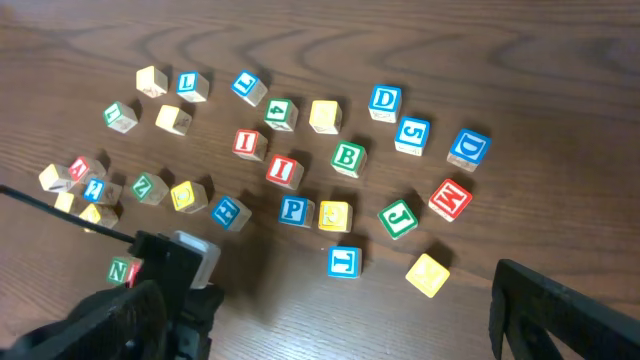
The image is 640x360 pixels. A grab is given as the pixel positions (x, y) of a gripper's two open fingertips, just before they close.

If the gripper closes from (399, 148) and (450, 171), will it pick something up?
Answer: No

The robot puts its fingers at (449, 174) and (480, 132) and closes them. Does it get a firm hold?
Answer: Yes

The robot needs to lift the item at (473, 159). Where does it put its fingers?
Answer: [[443, 143], [490, 165]]

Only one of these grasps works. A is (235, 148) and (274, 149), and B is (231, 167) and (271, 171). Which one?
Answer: A

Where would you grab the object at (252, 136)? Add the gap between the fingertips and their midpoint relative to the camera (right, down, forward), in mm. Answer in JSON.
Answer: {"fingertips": [[250, 169], [259, 128]], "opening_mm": 55, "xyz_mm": [-80, -39, 417]}

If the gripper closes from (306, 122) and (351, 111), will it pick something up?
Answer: Yes

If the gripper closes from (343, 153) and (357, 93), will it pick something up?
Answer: No

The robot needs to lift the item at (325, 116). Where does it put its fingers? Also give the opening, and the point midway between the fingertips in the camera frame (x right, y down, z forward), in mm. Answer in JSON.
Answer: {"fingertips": [[308, 121], [350, 121]], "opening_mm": 53, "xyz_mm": [14, -70, 397]}

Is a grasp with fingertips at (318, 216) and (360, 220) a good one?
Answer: Yes

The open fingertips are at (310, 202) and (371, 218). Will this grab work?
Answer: No

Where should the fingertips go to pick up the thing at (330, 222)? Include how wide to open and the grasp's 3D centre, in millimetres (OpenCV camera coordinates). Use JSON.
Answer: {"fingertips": [[337, 198], [339, 240]], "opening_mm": 47, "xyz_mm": [24, 45, 365]}

